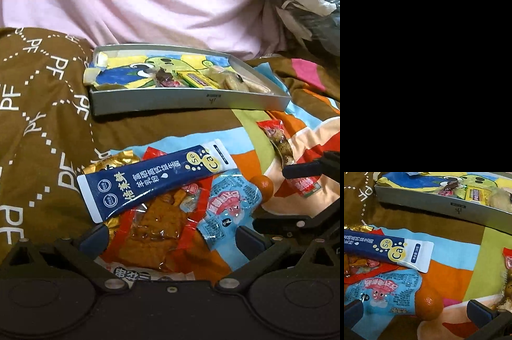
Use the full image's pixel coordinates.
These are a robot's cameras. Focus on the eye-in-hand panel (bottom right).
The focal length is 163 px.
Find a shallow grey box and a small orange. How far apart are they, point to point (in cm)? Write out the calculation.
Shallow grey box: at (457, 204), depth ≈ 21.9 cm
Small orange: at (429, 304), depth ≈ 16.2 cm
Gap across the image ≈ 13.5 cm
Depth gap = 21.9 - 16.2 = 5.7 cm
Distance = √(gap across the image² + depth gap²) = √(13.5² + 5.7²) = 14.7 cm
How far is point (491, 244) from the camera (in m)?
0.203
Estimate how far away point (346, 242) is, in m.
0.214
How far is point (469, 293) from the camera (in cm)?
18.4
